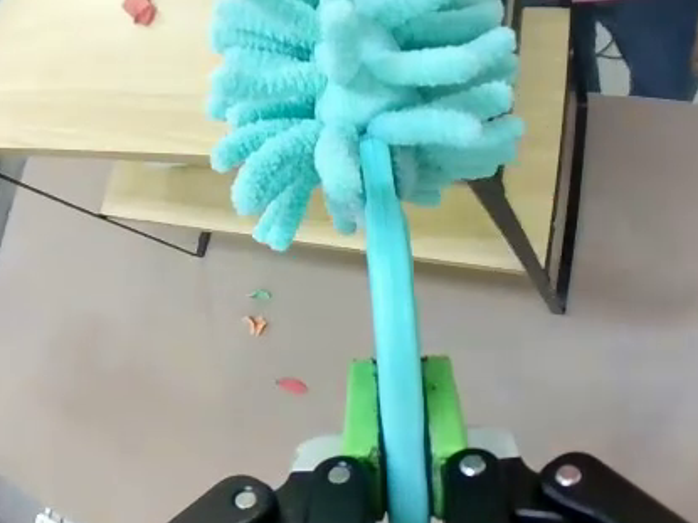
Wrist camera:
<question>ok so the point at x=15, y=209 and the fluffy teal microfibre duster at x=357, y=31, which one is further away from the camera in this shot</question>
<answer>the point at x=15, y=209</answer>
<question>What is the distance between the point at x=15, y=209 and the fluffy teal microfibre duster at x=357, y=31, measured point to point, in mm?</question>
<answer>867 mm</answer>
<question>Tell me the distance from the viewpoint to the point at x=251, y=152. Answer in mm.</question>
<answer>144 mm</answer>
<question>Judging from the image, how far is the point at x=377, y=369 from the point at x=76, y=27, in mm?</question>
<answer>302 mm</answer>
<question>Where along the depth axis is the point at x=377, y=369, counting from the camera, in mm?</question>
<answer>130 mm</answer>
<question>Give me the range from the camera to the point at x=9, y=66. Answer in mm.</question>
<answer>346 mm</answer>
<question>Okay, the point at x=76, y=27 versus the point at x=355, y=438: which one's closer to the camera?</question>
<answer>the point at x=355, y=438</answer>
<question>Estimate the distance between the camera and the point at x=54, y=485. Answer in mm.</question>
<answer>676 mm</answer>
